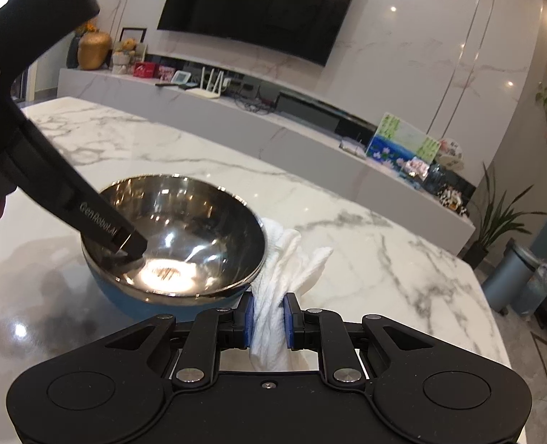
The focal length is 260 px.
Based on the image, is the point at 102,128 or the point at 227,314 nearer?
the point at 227,314

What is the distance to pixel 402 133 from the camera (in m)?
1.39

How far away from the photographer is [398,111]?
1.36m

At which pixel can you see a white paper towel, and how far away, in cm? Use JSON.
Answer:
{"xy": [289, 257], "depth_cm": 15.7}

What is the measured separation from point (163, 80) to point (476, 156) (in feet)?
7.02

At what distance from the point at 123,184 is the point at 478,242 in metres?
1.85

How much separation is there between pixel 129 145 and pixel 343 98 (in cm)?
135.4

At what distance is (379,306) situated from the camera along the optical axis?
0.911 ft

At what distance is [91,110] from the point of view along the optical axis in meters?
0.50

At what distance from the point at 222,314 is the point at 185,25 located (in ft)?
6.33

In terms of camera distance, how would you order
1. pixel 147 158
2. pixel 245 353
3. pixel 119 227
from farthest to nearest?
pixel 147 158 > pixel 245 353 > pixel 119 227

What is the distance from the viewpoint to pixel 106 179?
0.984 ft

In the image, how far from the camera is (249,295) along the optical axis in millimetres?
125

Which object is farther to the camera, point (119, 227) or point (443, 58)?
point (443, 58)

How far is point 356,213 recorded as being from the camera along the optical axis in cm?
46.8

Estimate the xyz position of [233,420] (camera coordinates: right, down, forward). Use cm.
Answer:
(-0.8, 3.8, 4.1)

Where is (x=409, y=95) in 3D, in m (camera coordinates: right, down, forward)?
(0.786, -0.745, 1.295)

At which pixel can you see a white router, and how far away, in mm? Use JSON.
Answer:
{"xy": [206, 93], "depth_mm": 1484}

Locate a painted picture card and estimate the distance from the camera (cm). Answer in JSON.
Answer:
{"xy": [402, 143], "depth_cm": 141.1}

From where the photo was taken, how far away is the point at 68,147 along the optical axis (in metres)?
0.33
